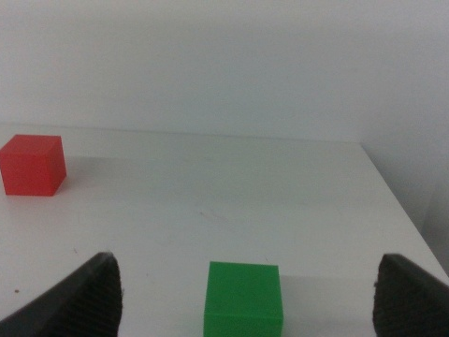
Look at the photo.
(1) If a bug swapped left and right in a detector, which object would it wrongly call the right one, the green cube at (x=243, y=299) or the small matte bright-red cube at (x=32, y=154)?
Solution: the small matte bright-red cube
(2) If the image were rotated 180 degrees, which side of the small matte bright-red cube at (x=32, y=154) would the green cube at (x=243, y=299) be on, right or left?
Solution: left
